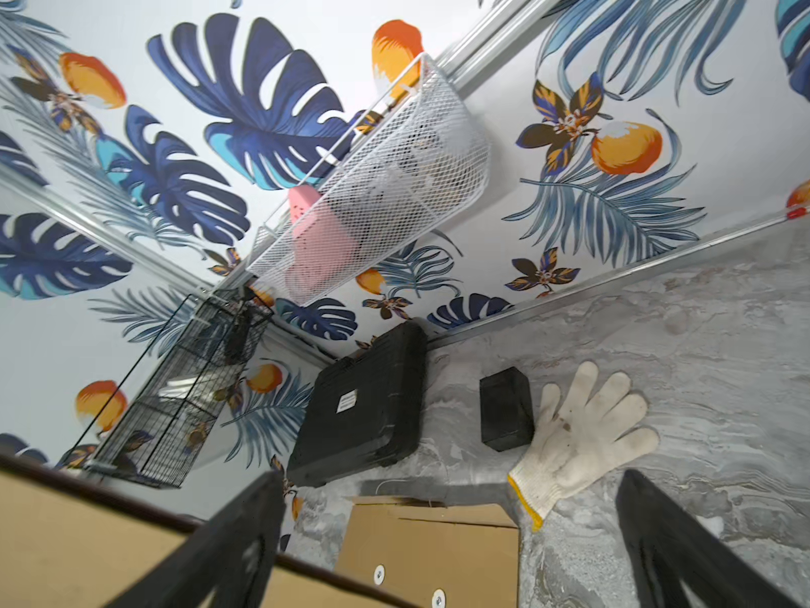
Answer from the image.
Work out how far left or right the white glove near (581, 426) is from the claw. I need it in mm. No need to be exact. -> 173 right
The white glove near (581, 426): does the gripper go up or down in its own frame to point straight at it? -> down
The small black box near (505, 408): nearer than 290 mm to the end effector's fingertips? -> no
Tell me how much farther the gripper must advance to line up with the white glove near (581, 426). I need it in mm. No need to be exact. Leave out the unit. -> 284
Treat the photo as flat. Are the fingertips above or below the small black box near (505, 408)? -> below
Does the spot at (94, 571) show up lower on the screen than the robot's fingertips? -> yes
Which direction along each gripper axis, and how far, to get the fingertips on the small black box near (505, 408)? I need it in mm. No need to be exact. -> 76 right, then 285 down, then 332 forward
